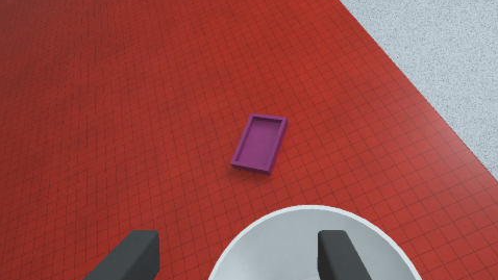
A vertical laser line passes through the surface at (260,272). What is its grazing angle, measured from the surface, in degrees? 25
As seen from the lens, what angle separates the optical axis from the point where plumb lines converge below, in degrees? 36
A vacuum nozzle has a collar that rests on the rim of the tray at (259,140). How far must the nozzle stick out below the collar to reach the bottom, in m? 0.008
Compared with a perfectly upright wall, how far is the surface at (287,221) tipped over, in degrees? 15
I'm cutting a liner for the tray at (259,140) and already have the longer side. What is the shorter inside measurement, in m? 0.039
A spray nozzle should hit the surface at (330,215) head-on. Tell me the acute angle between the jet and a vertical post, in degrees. 76
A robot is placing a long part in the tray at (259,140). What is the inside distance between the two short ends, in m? 0.063
